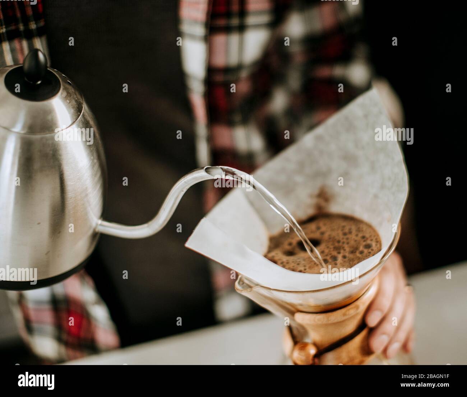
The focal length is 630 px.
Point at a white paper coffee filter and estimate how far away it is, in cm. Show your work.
Pixel: (310, 190)
Edges: (213, 259), (396, 141)
Apparent size = √((396 − 213)² + (259 − 141)²) = 218 px
Actual size ≈ 16.5 cm
Depth = focal length × actual size / apparent size = 630 × 16.5 / 218 = 47.7 cm
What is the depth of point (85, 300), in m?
0.655
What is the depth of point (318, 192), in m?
0.497
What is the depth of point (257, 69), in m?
0.684
